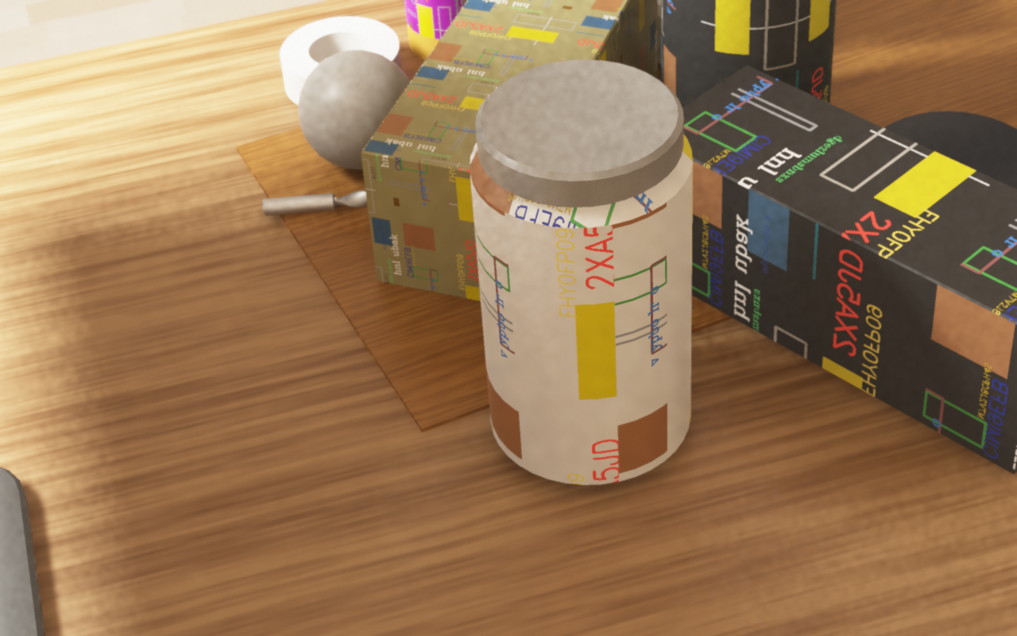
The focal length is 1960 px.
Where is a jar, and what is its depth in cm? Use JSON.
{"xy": [585, 269], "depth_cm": 69.9}
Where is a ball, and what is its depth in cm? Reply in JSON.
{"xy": [348, 103], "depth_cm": 90.8}
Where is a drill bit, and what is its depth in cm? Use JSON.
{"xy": [312, 203], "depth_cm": 91.9}
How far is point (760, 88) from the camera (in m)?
0.851
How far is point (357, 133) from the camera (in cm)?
91.2
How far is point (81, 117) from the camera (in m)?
0.999
